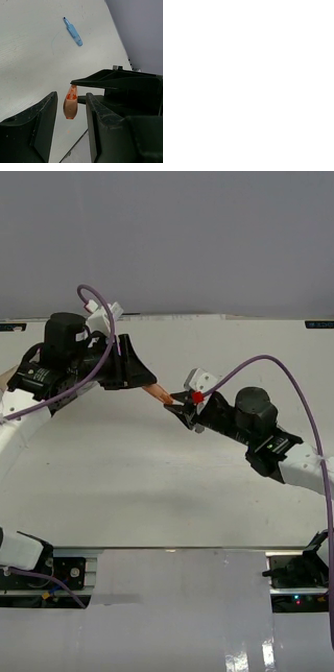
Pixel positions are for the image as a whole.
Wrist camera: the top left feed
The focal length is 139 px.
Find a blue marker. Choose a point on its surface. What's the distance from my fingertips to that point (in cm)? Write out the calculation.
Where the fingertips would meet: pixel (71, 95), depth: about 14.9 cm
Blue marker: pixel (73, 32), depth: about 49.7 cm
Forward = object depth - fingertip depth = 49.7 - 14.9 = 34.8 cm
Right of the fingertips: about -0.3 cm
Down from the fingertips: about -18.7 cm
Total distance = sqrt(forward^2 + right^2 + down^2) = sqrt(34.8^2 + (-0.3)^2 + (-18.7)^2) = 39.5 cm
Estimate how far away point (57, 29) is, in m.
0.469
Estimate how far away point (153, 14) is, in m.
0.601
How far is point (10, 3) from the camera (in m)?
0.378
